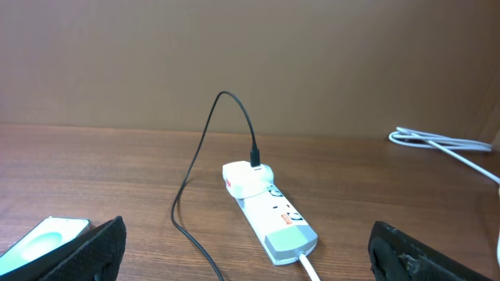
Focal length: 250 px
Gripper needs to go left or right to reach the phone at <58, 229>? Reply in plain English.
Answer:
In the photo, the phone at <58, 229> is found to the left of the gripper.
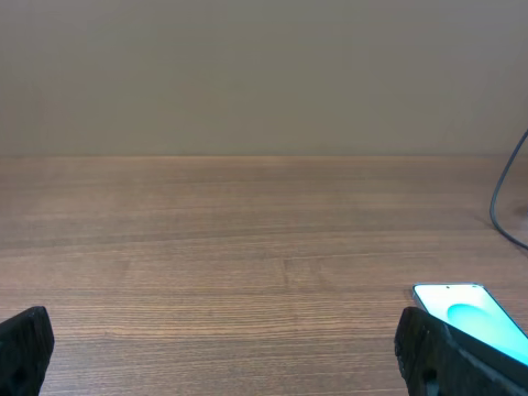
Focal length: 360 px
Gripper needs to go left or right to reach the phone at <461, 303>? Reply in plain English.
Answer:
In the photo, the phone at <461, 303> is found to the right of the gripper.
